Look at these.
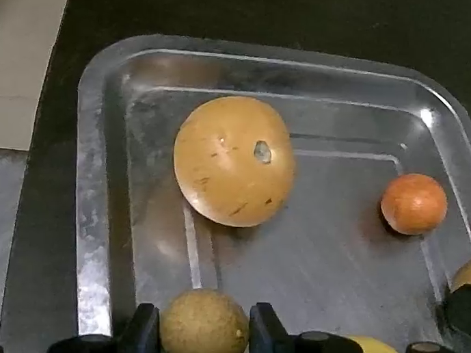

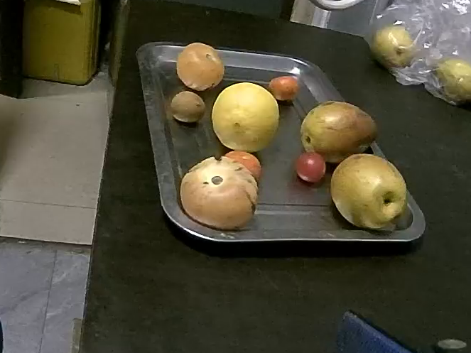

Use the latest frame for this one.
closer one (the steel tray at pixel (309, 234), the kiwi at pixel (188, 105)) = steel tray
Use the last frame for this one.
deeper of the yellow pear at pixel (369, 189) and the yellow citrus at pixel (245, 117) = yellow citrus
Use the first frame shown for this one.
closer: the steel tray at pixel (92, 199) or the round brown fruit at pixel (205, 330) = round brown fruit
